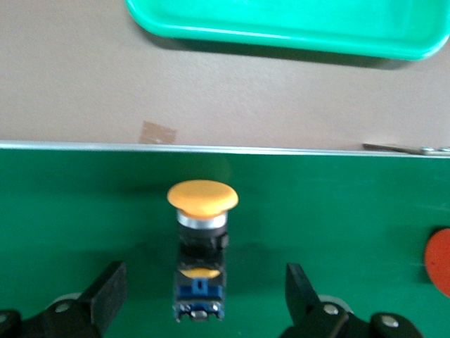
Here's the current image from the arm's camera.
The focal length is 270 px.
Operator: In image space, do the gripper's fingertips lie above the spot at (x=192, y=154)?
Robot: No.
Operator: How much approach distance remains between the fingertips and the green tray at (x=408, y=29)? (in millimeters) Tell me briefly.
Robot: Close to 87 mm.
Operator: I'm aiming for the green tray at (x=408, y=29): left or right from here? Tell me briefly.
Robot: The green tray at (x=408, y=29)? right.
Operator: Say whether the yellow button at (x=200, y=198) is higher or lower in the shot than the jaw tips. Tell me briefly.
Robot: In the shot, the yellow button at (x=200, y=198) appears higher than the jaw tips.
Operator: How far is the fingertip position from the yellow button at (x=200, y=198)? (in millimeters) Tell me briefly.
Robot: roughly 46 mm
